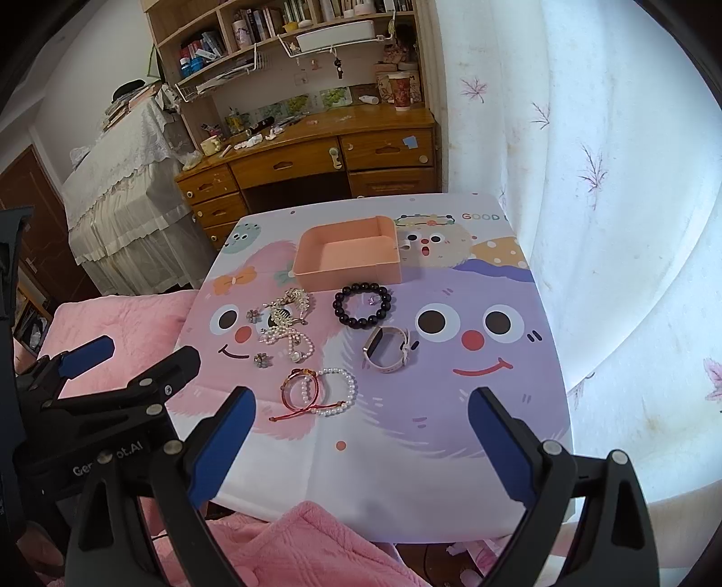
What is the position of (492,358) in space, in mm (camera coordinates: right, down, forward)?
(178, 64, 343)

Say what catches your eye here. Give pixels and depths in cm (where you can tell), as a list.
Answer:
- white pearl bracelet (336, 391)
- black bead bracelet (362, 306)
- red cord bracelet (296, 389)
- empty orange box (350, 255): 50.4 cm
- pale strap (391, 349): 38.1 cm

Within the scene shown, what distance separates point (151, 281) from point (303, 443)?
1.76 m

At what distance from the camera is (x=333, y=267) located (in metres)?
0.49

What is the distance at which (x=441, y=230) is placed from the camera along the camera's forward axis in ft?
1.67

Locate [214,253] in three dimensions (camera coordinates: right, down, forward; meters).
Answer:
(-0.867, -0.336, 1.433)

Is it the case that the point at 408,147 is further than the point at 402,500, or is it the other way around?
the point at 408,147

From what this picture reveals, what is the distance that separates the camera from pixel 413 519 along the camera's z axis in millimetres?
242

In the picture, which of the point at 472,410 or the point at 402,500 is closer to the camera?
the point at 472,410

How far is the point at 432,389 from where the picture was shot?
1.101ft

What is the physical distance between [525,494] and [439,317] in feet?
1.13

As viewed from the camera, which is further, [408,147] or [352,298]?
[408,147]

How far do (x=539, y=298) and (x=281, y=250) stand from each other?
0.51 meters

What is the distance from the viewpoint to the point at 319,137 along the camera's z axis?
0.85 metres

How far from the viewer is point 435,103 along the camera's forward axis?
742 mm

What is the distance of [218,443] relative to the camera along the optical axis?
0.08 meters

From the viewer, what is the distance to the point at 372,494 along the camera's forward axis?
0.27m

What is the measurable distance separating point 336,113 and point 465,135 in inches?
31.74
